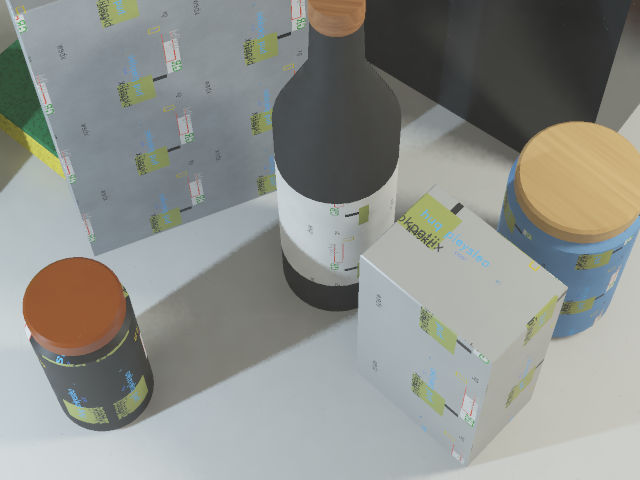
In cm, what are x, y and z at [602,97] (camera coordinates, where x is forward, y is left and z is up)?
(90.0, -18.3, 9.2)

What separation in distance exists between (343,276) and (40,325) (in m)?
0.208

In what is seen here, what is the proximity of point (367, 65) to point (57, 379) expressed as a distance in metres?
0.270

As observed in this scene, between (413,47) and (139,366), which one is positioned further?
(413,47)

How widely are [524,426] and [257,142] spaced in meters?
0.260

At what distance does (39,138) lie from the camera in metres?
0.982

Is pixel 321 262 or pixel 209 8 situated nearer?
pixel 209 8

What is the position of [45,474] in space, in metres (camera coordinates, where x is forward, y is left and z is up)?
(0.903, 0.179, -0.153)

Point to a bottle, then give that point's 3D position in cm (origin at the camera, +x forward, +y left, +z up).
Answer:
(334, 158), at (78.6, -0.8, 4.6)

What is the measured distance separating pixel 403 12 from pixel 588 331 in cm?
25.6

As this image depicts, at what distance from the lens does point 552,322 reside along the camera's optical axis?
31.73 inches

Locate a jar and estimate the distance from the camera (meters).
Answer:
[575,213], 0.821 meters

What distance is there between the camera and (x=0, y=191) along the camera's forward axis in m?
1.004

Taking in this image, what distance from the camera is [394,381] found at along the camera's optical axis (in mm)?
890

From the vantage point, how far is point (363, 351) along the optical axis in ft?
2.935

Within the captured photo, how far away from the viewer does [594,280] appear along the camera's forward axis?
0.867 metres

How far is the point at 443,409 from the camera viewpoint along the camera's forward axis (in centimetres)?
85.8

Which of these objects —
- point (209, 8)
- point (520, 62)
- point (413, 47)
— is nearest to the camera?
point (209, 8)

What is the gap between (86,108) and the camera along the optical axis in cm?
82.8
